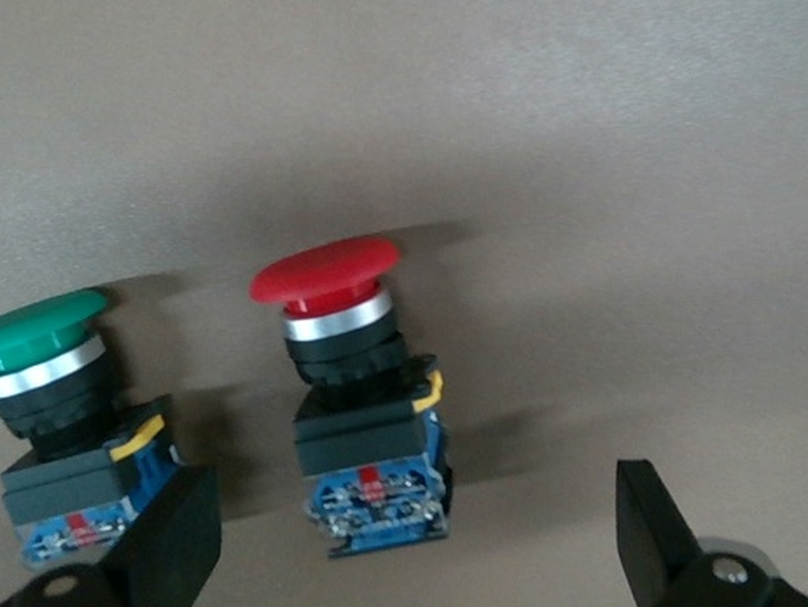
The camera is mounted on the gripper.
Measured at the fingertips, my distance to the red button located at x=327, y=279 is 53 mm.
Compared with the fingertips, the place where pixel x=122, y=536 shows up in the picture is lower.
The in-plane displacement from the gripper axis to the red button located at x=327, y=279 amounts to 23 mm left and 45 mm up.
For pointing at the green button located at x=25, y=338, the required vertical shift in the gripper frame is up.
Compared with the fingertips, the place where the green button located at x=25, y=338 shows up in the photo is higher.
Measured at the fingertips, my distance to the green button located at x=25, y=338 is 113 mm.
